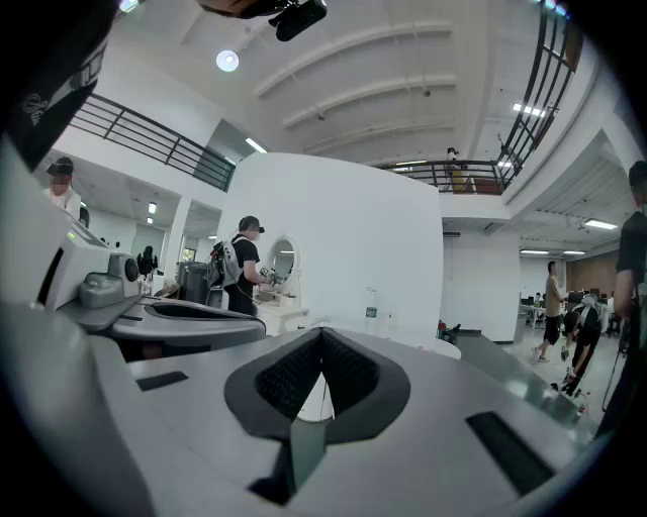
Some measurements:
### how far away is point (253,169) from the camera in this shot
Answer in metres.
about 2.954 metres

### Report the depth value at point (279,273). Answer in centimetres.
about 193.1 centimetres

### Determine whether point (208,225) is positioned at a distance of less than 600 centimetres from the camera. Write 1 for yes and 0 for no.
1

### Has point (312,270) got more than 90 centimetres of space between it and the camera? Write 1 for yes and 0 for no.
1

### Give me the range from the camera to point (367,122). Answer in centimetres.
about 356.2 centimetres

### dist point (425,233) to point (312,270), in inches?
about 45.3 inches

